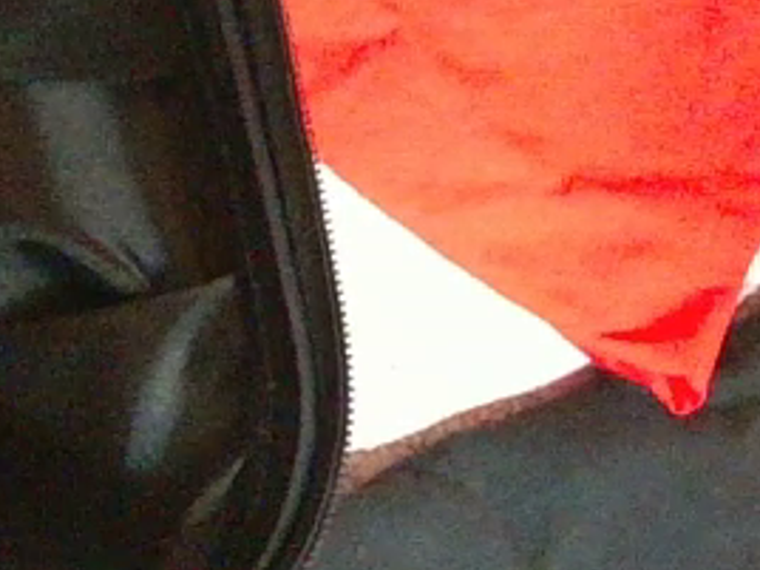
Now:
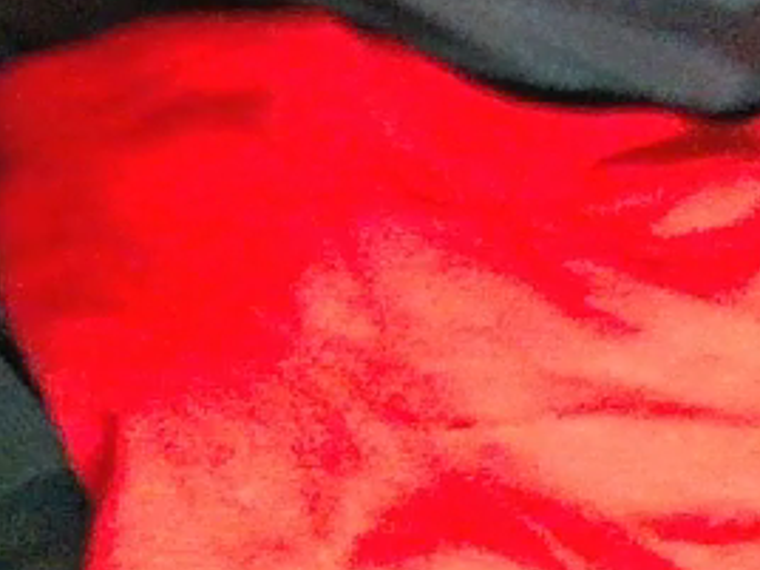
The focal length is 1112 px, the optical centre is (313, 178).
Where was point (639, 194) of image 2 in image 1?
out of view
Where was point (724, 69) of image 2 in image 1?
out of view
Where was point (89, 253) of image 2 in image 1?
out of view
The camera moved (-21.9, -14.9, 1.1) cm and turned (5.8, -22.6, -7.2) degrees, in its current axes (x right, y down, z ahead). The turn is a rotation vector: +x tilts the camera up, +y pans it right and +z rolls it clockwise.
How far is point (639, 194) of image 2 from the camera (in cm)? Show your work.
Match in image 1: out of view, so can't triangulate
Depth by eye ≈ 24.7 cm
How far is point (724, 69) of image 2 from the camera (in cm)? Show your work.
Match in image 1: out of view, so can't triangulate
Depth by eye ≈ 27.6 cm
